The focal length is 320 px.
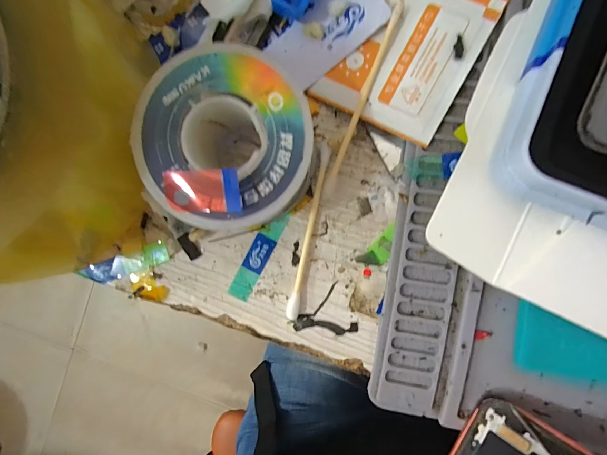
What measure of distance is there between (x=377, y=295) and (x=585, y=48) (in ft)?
0.321

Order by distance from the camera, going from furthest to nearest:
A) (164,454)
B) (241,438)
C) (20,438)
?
(20,438) → (164,454) → (241,438)

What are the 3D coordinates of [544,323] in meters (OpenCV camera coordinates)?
(0.078, 0.031, 0.105)

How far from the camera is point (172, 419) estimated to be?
90.3 centimetres

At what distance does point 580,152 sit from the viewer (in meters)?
0.091

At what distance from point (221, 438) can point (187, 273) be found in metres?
0.451

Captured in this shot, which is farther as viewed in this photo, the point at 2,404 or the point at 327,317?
the point at 2,404

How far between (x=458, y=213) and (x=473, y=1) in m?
0.075

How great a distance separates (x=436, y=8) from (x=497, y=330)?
0.377 feet

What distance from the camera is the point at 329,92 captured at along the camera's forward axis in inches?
4.75

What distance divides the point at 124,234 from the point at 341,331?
0.313ft

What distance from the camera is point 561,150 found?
91mm

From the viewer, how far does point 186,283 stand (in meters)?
0.129

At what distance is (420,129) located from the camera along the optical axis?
0.113 meters

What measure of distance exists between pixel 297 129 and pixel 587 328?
110 millimetres

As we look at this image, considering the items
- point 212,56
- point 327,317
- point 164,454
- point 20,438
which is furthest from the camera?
point 20,438

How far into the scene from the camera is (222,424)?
0.475 m

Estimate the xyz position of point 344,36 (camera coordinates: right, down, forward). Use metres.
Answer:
(0.015, -0.070, 0.117)

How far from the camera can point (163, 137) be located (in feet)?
0.319

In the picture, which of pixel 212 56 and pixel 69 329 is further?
pixel 69 329

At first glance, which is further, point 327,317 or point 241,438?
point 241,438

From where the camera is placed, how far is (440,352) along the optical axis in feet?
0.380

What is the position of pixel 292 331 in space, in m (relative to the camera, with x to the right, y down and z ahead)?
(-0.004, 0.041, 0.126)
